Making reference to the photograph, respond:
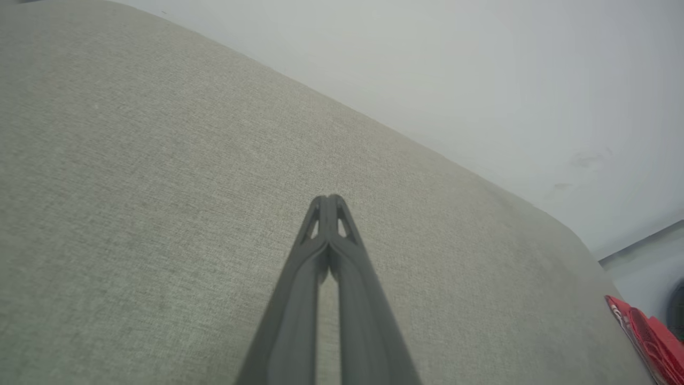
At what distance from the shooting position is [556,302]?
332 mm

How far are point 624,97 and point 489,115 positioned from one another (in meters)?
0.313

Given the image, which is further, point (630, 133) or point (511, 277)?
point (630, 133)

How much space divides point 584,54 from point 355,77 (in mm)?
497

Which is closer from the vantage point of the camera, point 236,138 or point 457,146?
point 236,138

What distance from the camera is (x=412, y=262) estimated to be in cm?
26.2

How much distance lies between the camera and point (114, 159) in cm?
19.3

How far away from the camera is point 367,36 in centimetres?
55.1

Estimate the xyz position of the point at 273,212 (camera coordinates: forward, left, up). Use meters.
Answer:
(0.226, 0.057, -0.026)

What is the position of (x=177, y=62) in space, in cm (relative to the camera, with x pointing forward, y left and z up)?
(31.7, 19.9, 14.8)

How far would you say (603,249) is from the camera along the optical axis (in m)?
0.942

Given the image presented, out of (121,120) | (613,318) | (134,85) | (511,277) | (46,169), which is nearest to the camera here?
(46,169)

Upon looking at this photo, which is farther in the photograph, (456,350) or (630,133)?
(630,133)

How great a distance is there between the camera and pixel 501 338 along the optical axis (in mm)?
251

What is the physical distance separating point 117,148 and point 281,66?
1.545ft

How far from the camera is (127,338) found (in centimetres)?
13.6

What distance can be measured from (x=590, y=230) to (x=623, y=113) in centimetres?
46.6

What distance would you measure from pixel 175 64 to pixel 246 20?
316 millimetres

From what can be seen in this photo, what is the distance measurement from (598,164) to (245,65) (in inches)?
36.80

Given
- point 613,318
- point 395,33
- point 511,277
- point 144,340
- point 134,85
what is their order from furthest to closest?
point 395,33 > point 613,318 > point 511,277 > point 134,85 > point 144,340

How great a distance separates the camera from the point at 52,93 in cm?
20.8

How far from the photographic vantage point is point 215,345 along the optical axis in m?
0.152

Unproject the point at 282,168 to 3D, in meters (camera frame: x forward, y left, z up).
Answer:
(0.265, 0.058, 0.014)
